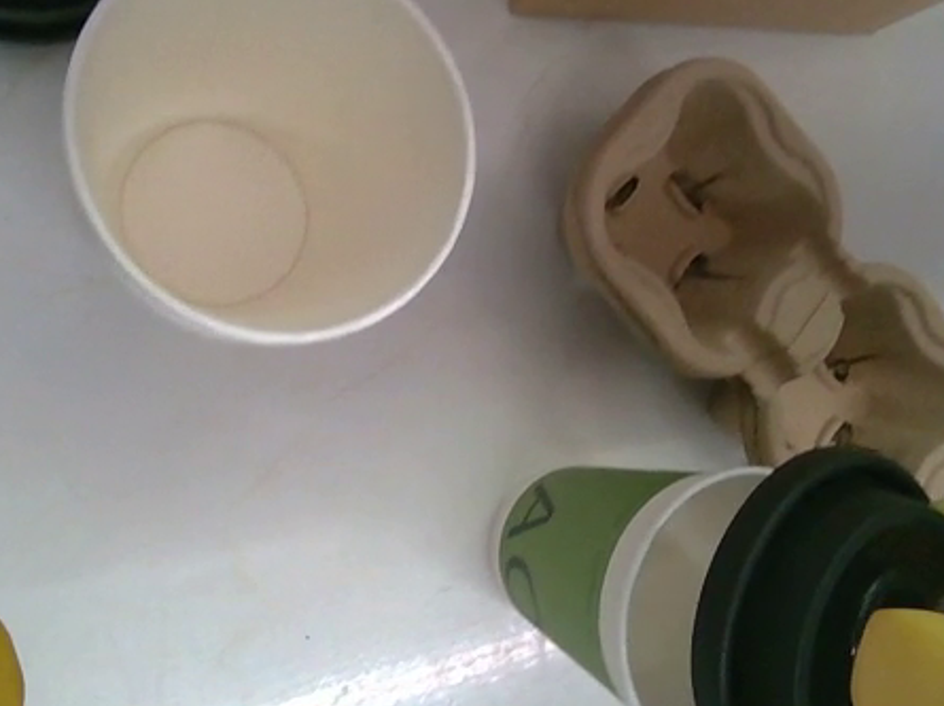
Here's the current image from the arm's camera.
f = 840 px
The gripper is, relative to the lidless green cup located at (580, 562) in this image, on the left.
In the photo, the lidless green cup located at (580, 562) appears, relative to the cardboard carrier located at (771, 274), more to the left.
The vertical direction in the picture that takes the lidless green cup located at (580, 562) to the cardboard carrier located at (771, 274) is up.
